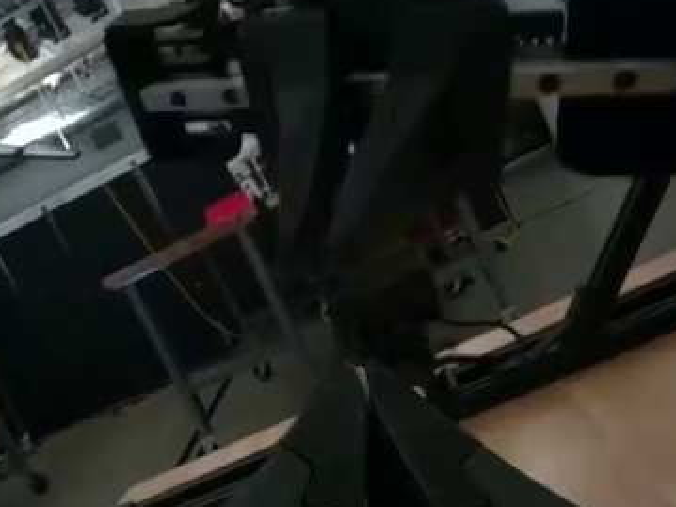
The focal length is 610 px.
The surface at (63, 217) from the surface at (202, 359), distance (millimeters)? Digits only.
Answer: 1734
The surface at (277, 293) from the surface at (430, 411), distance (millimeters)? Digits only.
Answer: 2633
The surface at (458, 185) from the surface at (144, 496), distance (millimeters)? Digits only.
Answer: 574
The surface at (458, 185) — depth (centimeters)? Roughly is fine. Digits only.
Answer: 18
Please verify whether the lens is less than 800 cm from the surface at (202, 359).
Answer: yes
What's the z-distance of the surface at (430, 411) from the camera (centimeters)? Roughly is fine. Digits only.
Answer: 8
